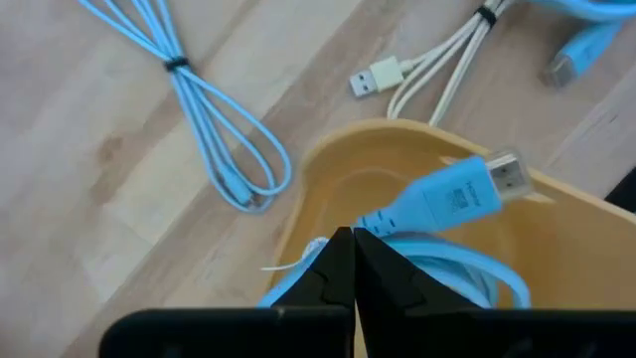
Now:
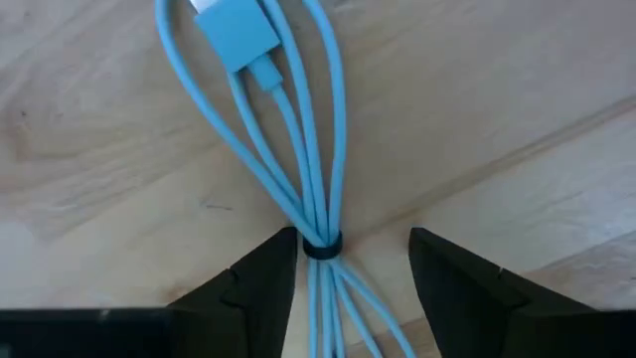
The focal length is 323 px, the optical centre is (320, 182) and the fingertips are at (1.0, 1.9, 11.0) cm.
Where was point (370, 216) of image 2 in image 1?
[203, 47]
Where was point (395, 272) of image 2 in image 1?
[236, 82]
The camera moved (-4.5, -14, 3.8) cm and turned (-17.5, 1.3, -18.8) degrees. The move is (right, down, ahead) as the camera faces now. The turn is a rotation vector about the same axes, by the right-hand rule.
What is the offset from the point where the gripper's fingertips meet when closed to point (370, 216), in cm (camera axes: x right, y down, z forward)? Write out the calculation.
Match in image 1: (203, 47)
Lens distortion: small
Corrected for the turn = (203, 47) rotated by (17.5, -1.3, 18.8) degrees = (247, -134)
Disparity in y = -134 − 216 = -350 px
Pixels from centre = -134 − 182 = -316 px
Depth = (focal length × move down − pixels from centre × move ahead) ÷ disparity = (323 × (-14) − (-316) × 3.8) ÷ (-350) = (-4522 − (-1200.8)) ÷ (-350) = -3321.2 ÷ (-350) = 9.5 cm
Right of the camera = (x − centre x) × depth ÷ focal length = (370 − 320) × 9.5 ÷ 323 = 1.5 cm
Down from the camera = (y − centre y) × depth ÷ focal length = (216 − 182) × 9.5 ÷ 323 = 1.0 cm
Offset = (right, down, depth) − fingertips = (1.5, 1.0, 9.5) − (1.0, 1.9, 11.0) = (0.5, -0.9, -1.5) cm
Between the fingers? maybe
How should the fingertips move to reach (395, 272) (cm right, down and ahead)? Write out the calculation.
Match in image 1: (236, 82)
Lens distortion: small
Corrected for the turn = (236, 82) rotated by (17.5, -1.3, 18.8) degrees = (274, -70)
Disparity in y = -70 − 272 = -342 px
Pixels from centre = -70 − 182 = -252 px
Depth = (focal length × move down − pixels from centre × move ahead) ÷ disparity = (323 × (-14) − (-252) × 3.8) ÷ (-342) = (-4522 − (-957.6)) ÷ (-342) = -3564.4 ÷ (-342) = 10.4 cm
Right of the camera = (x − centre x) × depth ÷ focal length = (395 − 320) × 10.4 ÷ 323 = 2.4 cm
Down from the camera = (y − centre y) × depth ÷ focal length = (272 − 182) × 10.4 ÷ 323 = 2.9 cm
Offset = (right, down, depth) − fingertips = (2.4, 2.9, 10.4) − (1.0, 1.9, 11.0) = (1.4, 1.0, -0.6) cm
Between the fingers? yes
